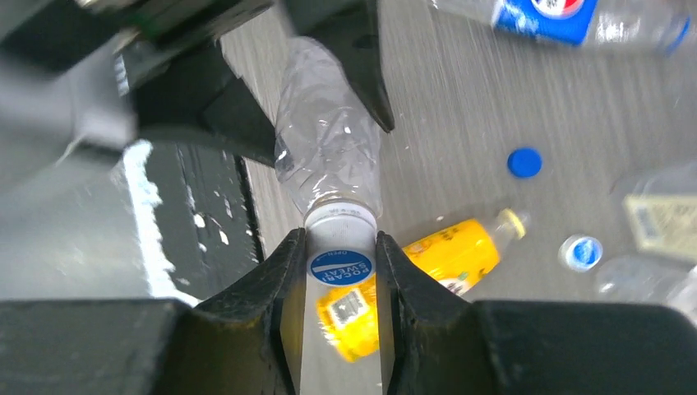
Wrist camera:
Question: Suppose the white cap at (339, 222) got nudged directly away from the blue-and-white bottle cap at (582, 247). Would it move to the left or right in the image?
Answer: left

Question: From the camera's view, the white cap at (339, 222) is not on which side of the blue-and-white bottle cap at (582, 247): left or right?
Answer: right

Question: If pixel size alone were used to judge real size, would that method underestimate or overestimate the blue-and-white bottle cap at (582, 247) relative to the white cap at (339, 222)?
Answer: underestimate

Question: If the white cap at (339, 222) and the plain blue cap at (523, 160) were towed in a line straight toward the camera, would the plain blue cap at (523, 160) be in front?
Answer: no

